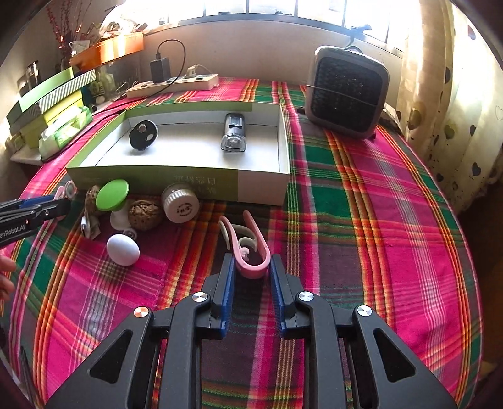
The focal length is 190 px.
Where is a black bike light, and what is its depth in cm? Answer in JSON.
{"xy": [233, 132], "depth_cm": 19.5}
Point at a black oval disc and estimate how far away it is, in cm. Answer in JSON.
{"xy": [143, 134], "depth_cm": 20.3}
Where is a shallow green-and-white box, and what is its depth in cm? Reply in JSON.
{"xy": [176, 178], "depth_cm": 14.2}
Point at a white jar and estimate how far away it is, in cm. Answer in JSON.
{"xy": [181, 203], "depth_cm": 13.1}
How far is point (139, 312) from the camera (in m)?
0.061
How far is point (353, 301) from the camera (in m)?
0.111
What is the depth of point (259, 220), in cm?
15.3
